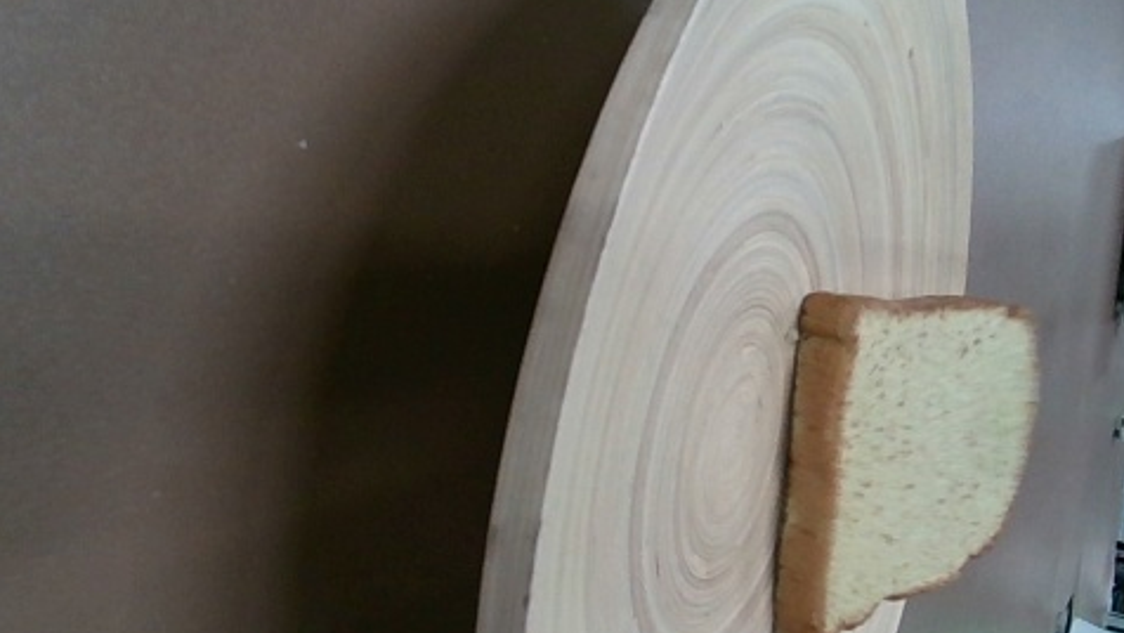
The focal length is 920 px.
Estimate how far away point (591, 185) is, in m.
0.129
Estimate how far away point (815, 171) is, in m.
0.246
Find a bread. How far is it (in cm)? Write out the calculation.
Position in the image: (917, 393)
Edge pixels: (897, 596), (923, 297)
Size in pixels = √((923 − 897)² + (596 − 297)²) = 300 px
True size ≈ 9.7 cm
Distance from the camera = focal length × true size ÷ size in pixels = 920 × 9.7 ÷ 300 = 29.7 cm
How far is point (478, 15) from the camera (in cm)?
17.9
